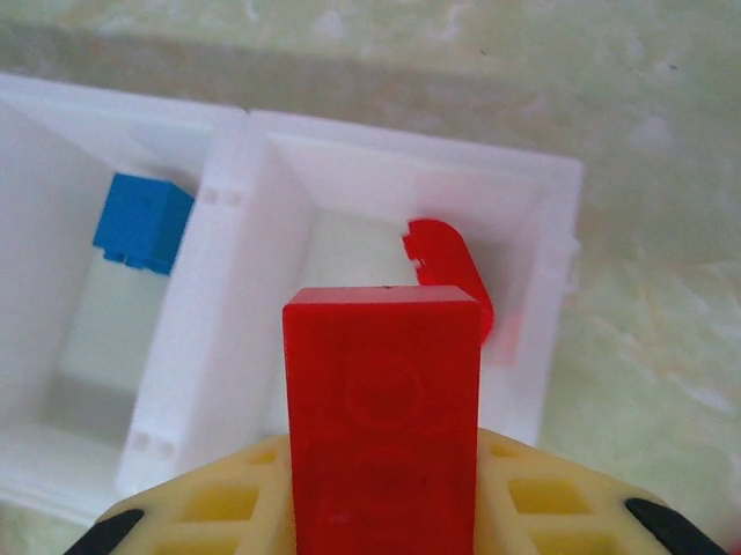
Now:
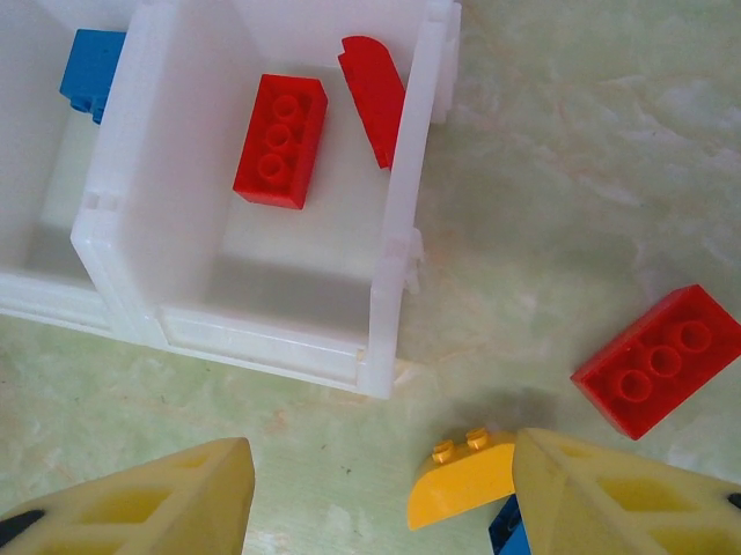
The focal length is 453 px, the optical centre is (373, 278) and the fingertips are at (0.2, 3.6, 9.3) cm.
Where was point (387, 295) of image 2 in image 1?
out of view
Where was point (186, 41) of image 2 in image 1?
[250, 241]
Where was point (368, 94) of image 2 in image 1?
[439, 282]
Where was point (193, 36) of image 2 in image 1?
[256, 232]
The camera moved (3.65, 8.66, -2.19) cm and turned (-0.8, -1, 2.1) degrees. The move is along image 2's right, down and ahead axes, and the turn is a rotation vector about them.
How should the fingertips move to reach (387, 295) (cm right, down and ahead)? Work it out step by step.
Match in image 1: out of view, so can't triangulate
Depth: about 15.4 cm
Right of the camera = (x - centre x) * depth / focal length = (387 - 373) * 15.4 / 453 = 0.5 cm
Down from the camera = (y - centre y) * depth / focal length = (295 - 278) * 15.4 / 453 = 0.6 cm
From the fingertips = (right, down, depth) - fingertips = (0.5, 0.6, 15.4) - (0.2, 3.6, 9.3) = (0.3, -3.0, 6.1) cm
Would the fingertips close on that exact spot? no
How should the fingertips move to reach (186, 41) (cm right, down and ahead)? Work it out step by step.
Match in image 1: (250, 241)
Lens distortion: small
Without the rotation = (250, 241) rotated by (0.8, 1, -2.1) degrees = (257, 239)
Disparity in y = 239 - 41 = 198 px
Pixels from centre = 239 - 278 = -39 px
Depth = (focal length * move down - pixels from centre * move ahead) / disparity = (453 * 8.66 - (-39) * (-2.19)) / 198 = (3922.98 - 85.41) / 198 = 3837.57 / 198 = 19.4 cm
Right of the camera: about -8.1 cm
Down from the camera: about -10.4 cm
From the fingertips = (right, down, depth) - fingertips = (-8.1, -10.4, 19.4) - (0.2, 3.6, 9.3) = (-8.3, -14.0, 10.1) cm
Would the fingertips close on that exact spot? no
